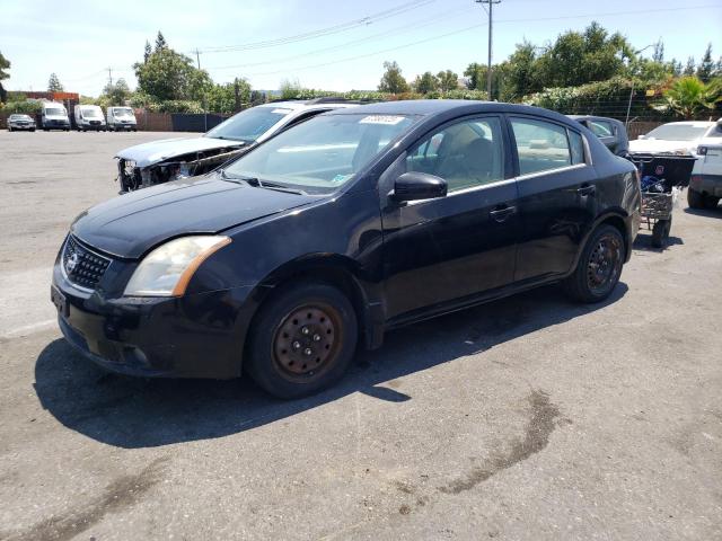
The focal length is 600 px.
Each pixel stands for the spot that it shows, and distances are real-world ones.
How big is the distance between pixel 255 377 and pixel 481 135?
236 centimetres

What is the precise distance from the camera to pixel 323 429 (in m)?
3.19

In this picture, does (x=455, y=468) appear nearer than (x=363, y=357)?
Yes

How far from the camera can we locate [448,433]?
3188mm

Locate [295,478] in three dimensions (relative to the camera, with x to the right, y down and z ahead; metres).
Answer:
(-0.31, 0.96, 2.77)

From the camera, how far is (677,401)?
3.63 meters

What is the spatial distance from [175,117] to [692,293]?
49719 millimetres

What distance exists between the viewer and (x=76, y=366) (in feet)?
12.5

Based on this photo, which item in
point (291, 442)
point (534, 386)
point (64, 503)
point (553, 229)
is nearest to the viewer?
point (64, 503)

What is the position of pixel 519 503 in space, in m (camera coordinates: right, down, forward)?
(0.70, 1.03, 2.63)

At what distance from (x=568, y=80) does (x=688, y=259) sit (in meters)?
45.2

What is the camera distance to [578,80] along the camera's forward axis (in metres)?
47.8

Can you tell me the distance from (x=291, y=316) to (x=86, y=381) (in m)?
1.37

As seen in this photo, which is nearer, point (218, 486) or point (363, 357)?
point (218, 486)

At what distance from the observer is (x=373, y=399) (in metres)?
3.54

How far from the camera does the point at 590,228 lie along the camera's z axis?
500cm

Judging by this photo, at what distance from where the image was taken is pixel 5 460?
9.34ft

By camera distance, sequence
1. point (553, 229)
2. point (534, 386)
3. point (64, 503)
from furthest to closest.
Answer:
point (553, 229) > point (534, 386) > point (64, 503)

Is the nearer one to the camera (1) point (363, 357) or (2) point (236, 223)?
(2) point (236, 223)

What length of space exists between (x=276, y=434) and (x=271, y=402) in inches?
13.8

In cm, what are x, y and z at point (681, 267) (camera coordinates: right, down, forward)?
(367, -3, 683)

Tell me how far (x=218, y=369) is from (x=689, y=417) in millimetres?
2689

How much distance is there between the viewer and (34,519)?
2447mm
